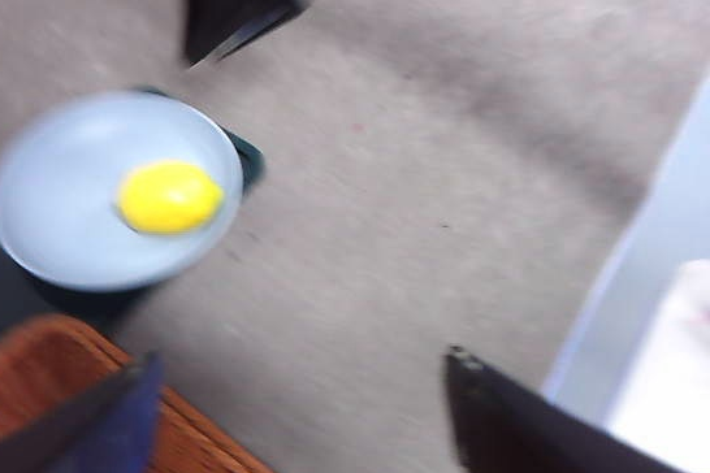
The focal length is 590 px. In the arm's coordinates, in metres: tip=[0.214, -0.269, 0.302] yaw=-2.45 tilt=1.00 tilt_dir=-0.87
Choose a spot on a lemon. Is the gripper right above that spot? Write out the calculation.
Lemon: pixel (170, 196)
Spot straight below the gripper: below the image
Error right in the image ≈ -0.105 m
Error up in the image ≈ 0.244 m
Image right, in the arm's axes = (cos(yaw), sin(yaw)) = (cos(-2.45), sin(-2.45)) = (-0.770, -0.638)
Image up, in the arm's axes = (-sin(yaw), cos(yaw)) = (0.638, -0.770)
Move = error right × image right + error up × image up = -0.105 × (-0.770, -0.638) + 0.244 × (0.638, -0.770) = (0.237, -0.121) m
New position = tip + move = (0.214, -0.269) + (0.237, -0.121) = (0.451, -0.390) m
Length of the move = √(0.237² + (-0.121)²) = 0.266 m
Lined up (within 0.02 m)? 0.266 ≥ 0.02, so no
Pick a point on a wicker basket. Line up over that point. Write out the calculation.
Wicker basket: pixel (22, 411)
Spot straight below the gripper: below the image
Error right in the image ≈ -0.193 m
Error up in the image ≈ 0.092 m
Image right, in the arm's axes = (cos(yaw), sin(yaw)) = (cos(-2.45), sin(-2.45)) = (-0.770, -0.638)
Image up, in the arm's axes = (-sin(yaw), cos(yaw)) = (0.638, -0.770)
Move = error right × image right + error up × image up = -0.193 × (-0.770, -0.638) + 0.092 × (0.638, -0.770) = (0.207, 0.052) m
New position = tip + move = (0.214, -0.269) + (0.207, 0.052) = (0.421, -0.217) m
Length of the move = √(0.207² + 0.052²) = 0.213 m
Lined up before the move (within 0.02 m)? 0.213 ≥ 0.02, so no
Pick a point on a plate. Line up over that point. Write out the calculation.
Plate: pixel (53, 224)
Spot straight below the gripper: below the image
Error right in the image ≈ -0.215 m
Error up in the image ≈ 0.257 m
Image right, in the arm's axes = (cos(yaw), sin(yaw)) = (cos(-2.45), sin(-2.45)) = (-0.770, -0.638)
Image up, in the arm's axes = (-sin(yaw), cos(yaw)) = (0.638, -0.770)
Move = error right × image right + error up × image up = -0.215 × (-0.770, -0.638) + 0.257 × (0.638, -0.770) = (0.330, -0.061) m
New position = tip + move = (0.214, -0.269) + (0.330, -0.061) = (0.544, -0.330) m
Length of the move = √(0.330² + (-0.061)²) = 0.336 m
Lined up before the move (within 0.02 m)? 0.336 ≥ 0.02, so no
